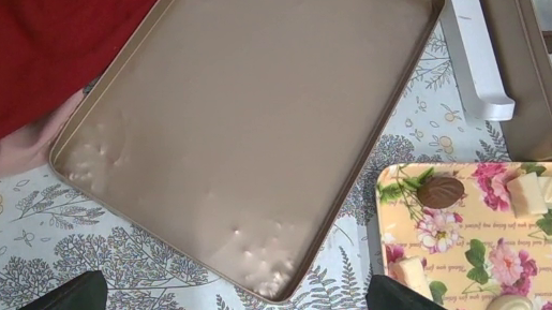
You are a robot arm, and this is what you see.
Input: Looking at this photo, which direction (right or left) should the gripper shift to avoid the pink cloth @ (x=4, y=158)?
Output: right
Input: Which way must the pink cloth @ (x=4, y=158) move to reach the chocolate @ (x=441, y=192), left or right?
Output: right
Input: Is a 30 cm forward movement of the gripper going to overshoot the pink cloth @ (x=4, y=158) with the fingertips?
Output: yes
